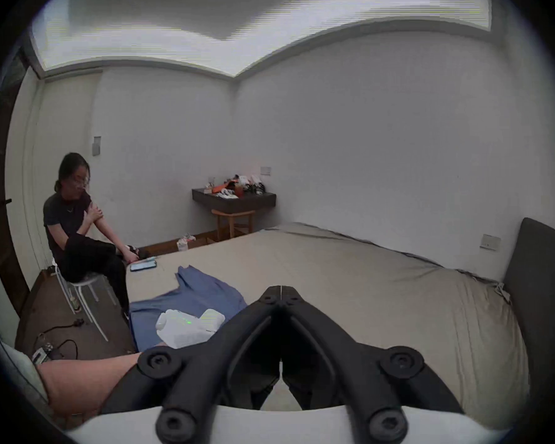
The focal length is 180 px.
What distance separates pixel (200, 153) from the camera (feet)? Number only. 6.6
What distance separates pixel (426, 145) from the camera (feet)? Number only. 2.7
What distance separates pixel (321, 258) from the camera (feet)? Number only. 3.5
